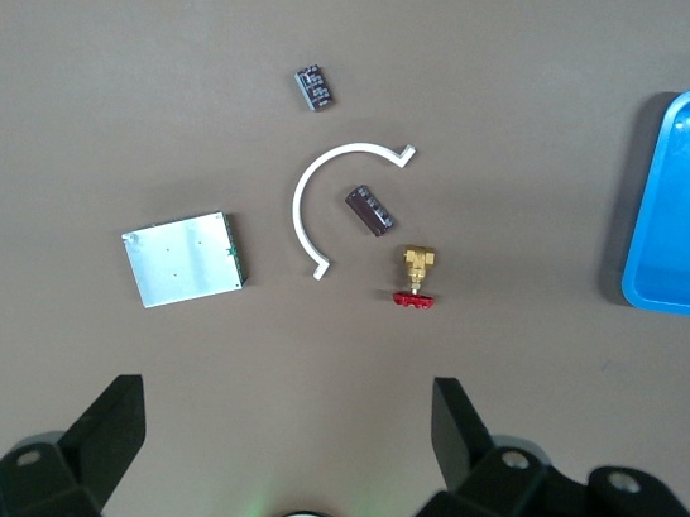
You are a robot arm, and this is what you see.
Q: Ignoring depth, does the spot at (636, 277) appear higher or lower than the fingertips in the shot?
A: higher
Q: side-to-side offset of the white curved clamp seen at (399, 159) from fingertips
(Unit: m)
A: 0.106 meters right
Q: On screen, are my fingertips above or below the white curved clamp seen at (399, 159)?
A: below
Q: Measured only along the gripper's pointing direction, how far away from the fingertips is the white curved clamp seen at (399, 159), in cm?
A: 42.5 centimeters
